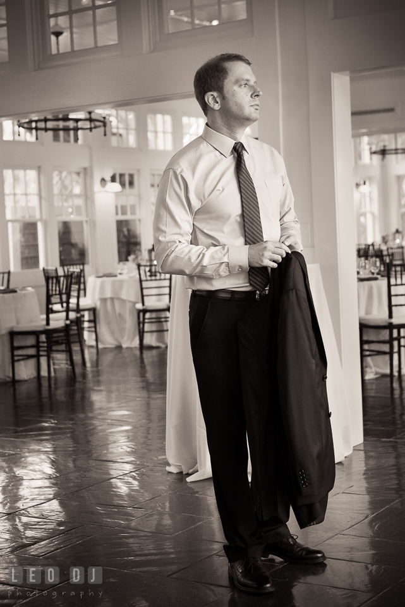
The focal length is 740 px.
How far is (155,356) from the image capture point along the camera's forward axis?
8.59m

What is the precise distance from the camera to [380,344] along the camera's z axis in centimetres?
700

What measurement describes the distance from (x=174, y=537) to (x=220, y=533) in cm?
20

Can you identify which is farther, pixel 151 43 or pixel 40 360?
pixel 40 360

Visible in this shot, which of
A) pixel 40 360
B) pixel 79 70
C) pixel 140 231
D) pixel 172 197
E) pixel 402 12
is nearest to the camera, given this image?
pixel 172 197

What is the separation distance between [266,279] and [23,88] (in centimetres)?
354

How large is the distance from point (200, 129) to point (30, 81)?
935 cm

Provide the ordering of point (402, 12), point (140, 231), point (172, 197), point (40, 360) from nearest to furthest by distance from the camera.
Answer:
point (172, 197), point (402, 12), point (40, 360), point (140, 231)

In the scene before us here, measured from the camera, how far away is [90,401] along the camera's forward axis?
6.18 meters

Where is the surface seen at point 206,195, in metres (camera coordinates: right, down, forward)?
(0.02, -0.37, 2.53)

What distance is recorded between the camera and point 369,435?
469cm

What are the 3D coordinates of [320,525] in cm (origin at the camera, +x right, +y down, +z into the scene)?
(50, 94, 314)

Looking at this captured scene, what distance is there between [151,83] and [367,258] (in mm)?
5949

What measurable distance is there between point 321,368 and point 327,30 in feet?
8.49

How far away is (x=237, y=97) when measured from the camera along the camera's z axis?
2492 mm

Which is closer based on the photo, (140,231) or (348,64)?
(348,64)

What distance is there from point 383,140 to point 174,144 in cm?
612

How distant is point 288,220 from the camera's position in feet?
8.96

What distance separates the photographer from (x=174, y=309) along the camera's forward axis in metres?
4.04

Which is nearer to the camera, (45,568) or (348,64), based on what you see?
(45,568)

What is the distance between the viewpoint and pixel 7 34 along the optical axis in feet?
17.7

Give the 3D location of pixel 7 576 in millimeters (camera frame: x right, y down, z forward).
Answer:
(-714, 997, 2705)

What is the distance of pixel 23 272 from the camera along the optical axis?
11.5 m
